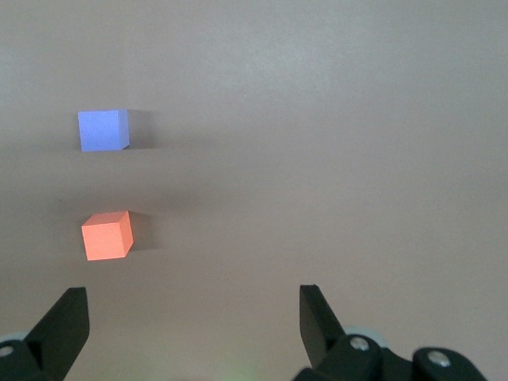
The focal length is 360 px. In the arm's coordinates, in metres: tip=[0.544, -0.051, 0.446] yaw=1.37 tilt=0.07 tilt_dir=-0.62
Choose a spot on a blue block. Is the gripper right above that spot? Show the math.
Blue block: at (102, 127)
Going straight down, the gripper lands at: (215, 149)
Gap right in the image ≈ -0.167 m
Gap up in the image ≈ 0.046 m
Image right, in the arm's axes = (cos(yaw), sin(yaw)) = (cos(1.37), sin(1.37)) = (0.199, 0.980)
Image up, in the arm's axes = (-sin(yaw), cos(yaw)) = (-0.980, 0.199)
Move = gap right · image right + gap up · image up = -0.167 · (0.199, 0.980) + 0.046 · (-0.980, 0.199) = (-0.078, -0.155) m
Goal = tip + move = (0.544, -0.051) + (-0.078, -0.155) = (0.466, -0.206) m
Length of the move = √((-0.078)² + (-0.155)²) = 0.174 m
Lined up (within 0.02 m)? 0.174 ≥ 0.02, so no
